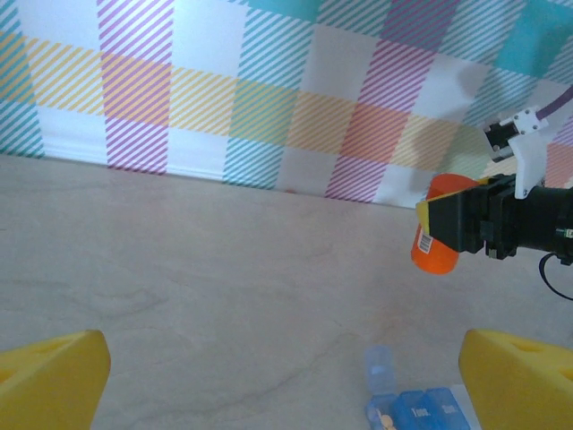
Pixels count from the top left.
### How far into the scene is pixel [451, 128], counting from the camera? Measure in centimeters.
Approximately 55.3 centimeters

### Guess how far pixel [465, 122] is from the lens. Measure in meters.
Approximately 0.549 meters

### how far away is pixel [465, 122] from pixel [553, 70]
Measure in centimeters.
Approximately 13.5 centimeters

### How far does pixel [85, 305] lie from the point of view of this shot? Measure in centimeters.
Approximately 34.2 centimeters

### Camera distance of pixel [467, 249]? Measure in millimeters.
Approximately 342 millimeters

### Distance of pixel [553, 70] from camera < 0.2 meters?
Nope

